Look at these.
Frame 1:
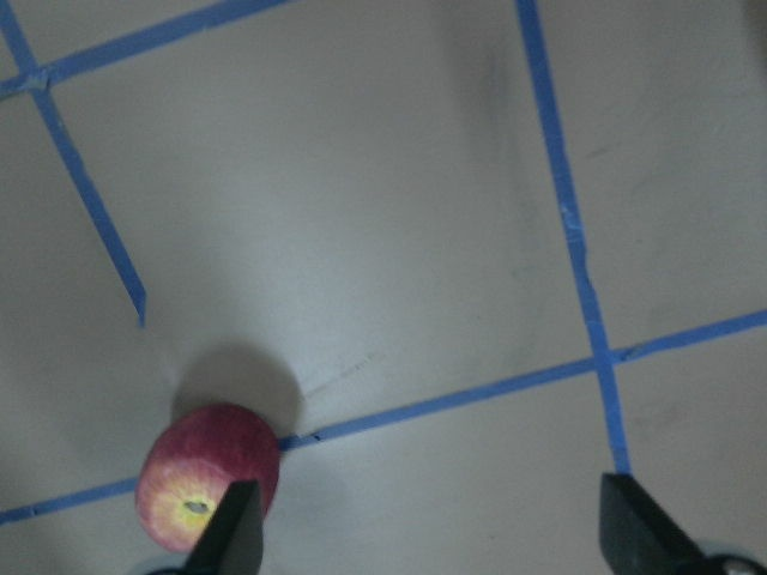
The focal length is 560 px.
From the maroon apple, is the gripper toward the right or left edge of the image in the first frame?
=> Right
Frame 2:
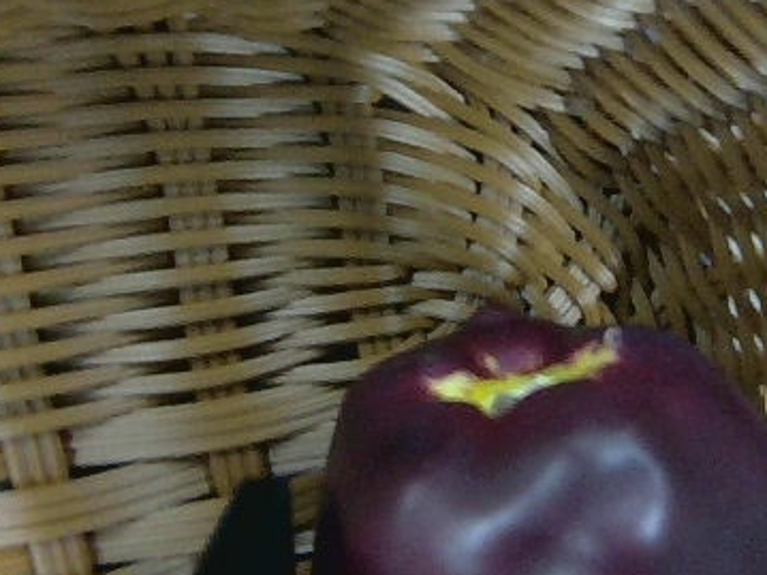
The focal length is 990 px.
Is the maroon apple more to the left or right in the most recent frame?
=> Right
